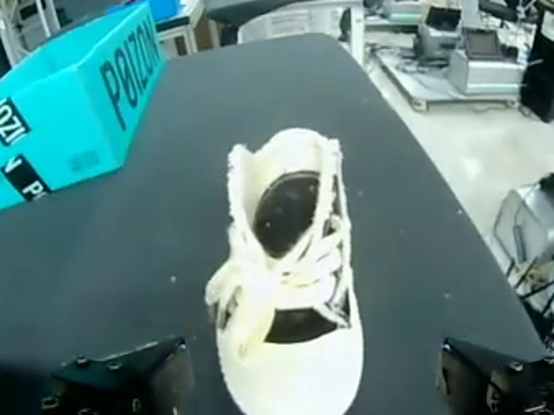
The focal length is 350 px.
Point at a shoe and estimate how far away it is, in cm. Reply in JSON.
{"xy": [286, 297], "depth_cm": 19.2}
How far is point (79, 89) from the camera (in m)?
0.302
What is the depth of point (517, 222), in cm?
95.0
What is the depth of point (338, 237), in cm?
19.9
